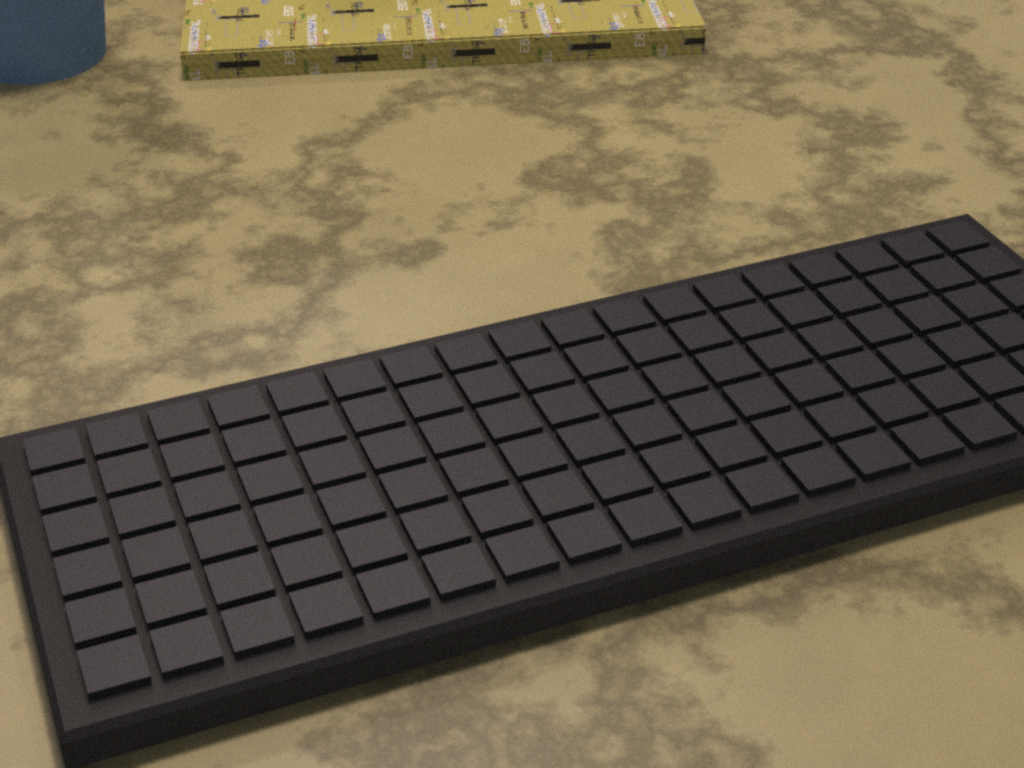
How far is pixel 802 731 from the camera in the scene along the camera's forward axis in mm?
420

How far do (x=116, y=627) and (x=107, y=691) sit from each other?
2.2 centimetres

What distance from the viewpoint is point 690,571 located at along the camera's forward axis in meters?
0.456

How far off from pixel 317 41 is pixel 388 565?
34.5cm

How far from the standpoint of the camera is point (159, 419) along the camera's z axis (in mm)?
499

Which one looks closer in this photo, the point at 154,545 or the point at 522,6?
the point at 154,545

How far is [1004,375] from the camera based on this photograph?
516 millimetres

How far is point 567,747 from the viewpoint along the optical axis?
0.416 m

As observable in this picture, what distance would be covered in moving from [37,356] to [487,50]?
272 mm

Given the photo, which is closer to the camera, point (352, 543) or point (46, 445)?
point (352, 543)

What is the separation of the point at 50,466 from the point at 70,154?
22.7 cm

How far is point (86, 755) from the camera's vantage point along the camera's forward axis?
407 millimetres

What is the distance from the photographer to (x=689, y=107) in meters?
0.701

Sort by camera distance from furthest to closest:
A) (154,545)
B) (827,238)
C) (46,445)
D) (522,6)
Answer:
(522,6) > (827,238) > (46,445) > (154,545)

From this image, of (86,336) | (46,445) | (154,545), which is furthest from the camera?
(86,336)

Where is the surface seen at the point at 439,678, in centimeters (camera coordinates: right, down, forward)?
(-2.0, 7.9, 43.5)

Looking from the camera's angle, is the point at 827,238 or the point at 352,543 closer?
the point at 352,543

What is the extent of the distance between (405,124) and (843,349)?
9.62 inches

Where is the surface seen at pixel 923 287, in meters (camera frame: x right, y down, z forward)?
(0.142, -0.033, 0.557)

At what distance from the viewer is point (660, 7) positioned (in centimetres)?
75.2

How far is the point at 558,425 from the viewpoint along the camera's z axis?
49.8 centimetres

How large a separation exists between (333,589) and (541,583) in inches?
2.24

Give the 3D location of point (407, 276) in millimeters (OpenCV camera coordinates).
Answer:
(-38, -40, 594)
